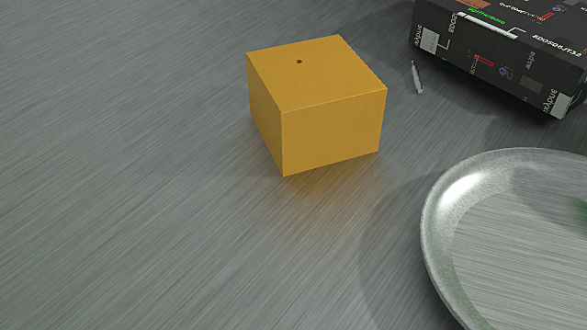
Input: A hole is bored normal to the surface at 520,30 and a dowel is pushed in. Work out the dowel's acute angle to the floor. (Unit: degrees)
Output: 90
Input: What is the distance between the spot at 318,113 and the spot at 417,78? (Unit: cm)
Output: 17.0
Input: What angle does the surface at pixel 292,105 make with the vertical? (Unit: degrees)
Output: 89
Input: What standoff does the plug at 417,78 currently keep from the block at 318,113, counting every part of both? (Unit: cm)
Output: 7.7
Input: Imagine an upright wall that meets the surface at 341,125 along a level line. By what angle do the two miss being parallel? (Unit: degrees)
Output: 0
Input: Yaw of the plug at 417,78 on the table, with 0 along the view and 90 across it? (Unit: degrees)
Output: 3
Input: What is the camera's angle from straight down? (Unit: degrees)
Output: 46
